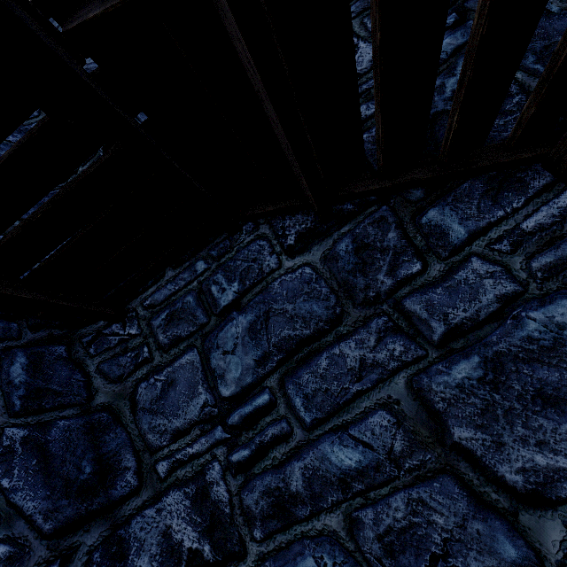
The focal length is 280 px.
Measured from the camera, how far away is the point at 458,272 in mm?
1808

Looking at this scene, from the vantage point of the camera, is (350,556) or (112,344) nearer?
(350,556)

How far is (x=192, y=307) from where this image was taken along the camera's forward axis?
241 cm

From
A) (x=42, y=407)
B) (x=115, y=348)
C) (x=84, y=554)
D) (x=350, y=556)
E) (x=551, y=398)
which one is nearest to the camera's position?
(x=551, y=398)

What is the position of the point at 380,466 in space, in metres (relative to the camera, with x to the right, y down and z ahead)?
(0.57, 1.08, 1.67)

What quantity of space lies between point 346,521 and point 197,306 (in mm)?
1781

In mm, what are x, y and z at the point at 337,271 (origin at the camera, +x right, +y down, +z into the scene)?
(392, -87, 2072)

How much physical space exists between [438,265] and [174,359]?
83.2 inches

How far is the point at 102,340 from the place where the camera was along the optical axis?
2609mm

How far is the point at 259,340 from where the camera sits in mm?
2131

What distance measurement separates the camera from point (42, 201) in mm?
3385

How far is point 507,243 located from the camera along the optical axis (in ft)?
5.78

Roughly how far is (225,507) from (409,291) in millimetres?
1891

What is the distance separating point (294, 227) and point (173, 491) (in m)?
2.16

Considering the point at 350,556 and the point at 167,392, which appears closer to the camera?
the point at 350,556

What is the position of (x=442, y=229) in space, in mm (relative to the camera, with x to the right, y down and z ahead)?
(1070, -361, 1908)

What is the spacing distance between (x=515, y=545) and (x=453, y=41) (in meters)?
3.34

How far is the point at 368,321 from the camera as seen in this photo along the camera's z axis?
1911mm

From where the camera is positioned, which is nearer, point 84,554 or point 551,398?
point 551,398

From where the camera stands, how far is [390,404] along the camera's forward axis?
1740 millimetres

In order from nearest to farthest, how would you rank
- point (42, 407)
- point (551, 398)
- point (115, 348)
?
point (551, 398) → point (42, 407) → point (115, 348)

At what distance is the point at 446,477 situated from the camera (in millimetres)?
1561

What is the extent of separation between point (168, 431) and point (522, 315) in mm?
2513
